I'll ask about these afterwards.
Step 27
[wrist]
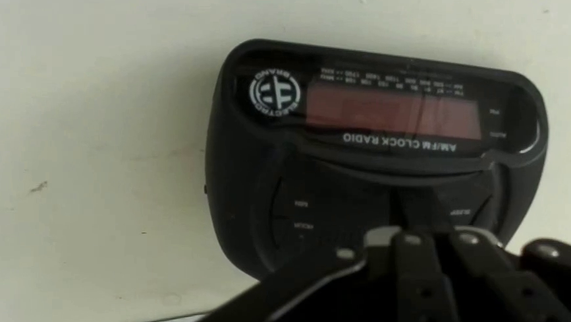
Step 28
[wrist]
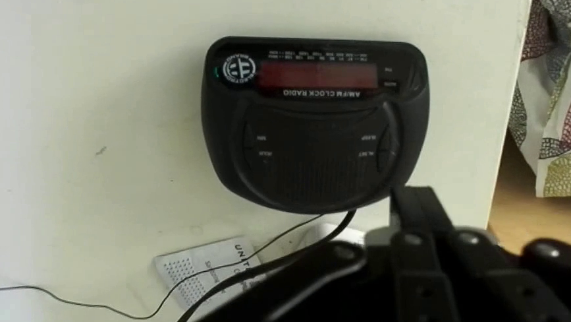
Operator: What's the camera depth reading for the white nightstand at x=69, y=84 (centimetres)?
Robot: 31.7 cm.
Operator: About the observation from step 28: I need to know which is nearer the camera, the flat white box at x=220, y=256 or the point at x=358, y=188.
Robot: The point at x=358, y=188.
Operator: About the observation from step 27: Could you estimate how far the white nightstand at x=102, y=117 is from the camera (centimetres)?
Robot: 21.1 cm.
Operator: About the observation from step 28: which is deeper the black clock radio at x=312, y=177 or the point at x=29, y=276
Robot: The point at x=29, y=276.
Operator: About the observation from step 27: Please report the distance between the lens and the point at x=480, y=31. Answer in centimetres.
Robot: 19.2 cm.
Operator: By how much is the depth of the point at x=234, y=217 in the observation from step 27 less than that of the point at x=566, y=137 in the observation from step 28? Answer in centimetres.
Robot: 22.0 cm.
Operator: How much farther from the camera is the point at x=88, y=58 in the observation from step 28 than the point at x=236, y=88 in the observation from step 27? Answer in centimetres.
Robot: 13.3 cm.
